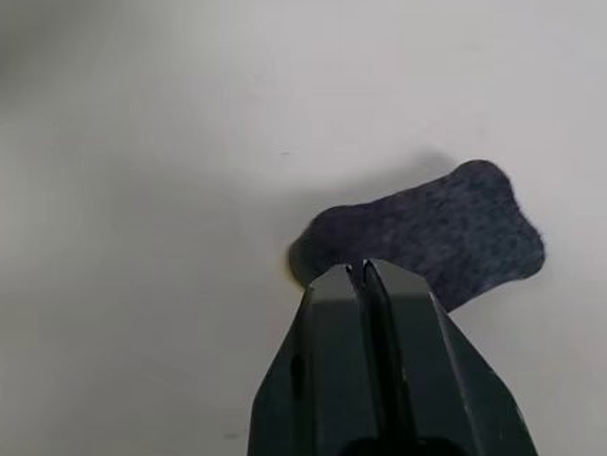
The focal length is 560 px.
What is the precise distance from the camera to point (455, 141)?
0.188 meters

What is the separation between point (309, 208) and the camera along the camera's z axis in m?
0.161

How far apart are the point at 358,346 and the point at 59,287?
0.293ft

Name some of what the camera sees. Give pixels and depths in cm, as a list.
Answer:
- eraser [425,235]: 14.2 cm

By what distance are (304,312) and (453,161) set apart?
12.2cm

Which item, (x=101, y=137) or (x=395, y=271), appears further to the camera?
(x=101, y=137)

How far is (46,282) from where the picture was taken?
13.1cm

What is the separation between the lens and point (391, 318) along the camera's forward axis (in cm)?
7.2

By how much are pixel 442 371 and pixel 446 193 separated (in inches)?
3.94

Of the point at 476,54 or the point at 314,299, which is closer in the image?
the point at 314,299

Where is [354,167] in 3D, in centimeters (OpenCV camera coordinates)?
(1.5, -1.8, 17.1)

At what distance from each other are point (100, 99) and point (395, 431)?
12.4 centimetres

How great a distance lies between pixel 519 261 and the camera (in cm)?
16.1

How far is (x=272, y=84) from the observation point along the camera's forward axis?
0.567 ft

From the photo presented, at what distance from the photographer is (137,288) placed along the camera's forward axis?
0.136m

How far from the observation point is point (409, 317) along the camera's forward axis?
2.83 inches

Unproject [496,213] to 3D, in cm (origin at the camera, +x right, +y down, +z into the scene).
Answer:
(5.6, -0.4, 16.2)
